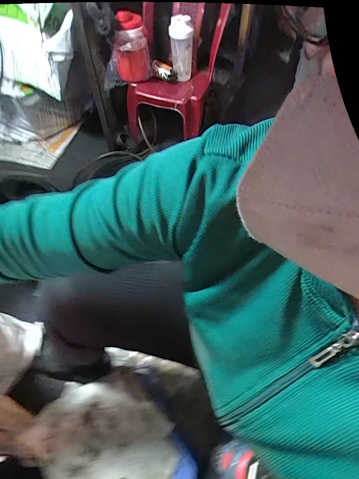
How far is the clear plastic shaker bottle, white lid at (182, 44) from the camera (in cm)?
121.2
